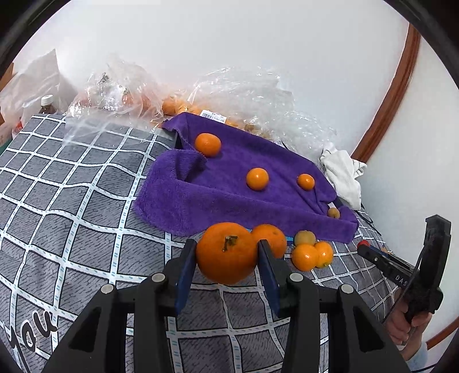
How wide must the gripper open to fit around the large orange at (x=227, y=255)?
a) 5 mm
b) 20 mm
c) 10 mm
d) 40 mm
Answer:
d) 40 mm
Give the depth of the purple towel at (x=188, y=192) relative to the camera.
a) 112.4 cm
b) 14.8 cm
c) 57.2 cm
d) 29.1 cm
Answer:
b) 14.8 cm
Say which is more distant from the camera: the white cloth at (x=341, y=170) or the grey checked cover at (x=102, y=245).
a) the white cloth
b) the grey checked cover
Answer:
a) the white cloth
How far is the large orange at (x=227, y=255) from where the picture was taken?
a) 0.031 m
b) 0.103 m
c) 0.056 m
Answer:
b) 0.103 m
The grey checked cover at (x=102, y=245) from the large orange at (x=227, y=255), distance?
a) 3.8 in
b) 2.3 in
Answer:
a) 3.8 in
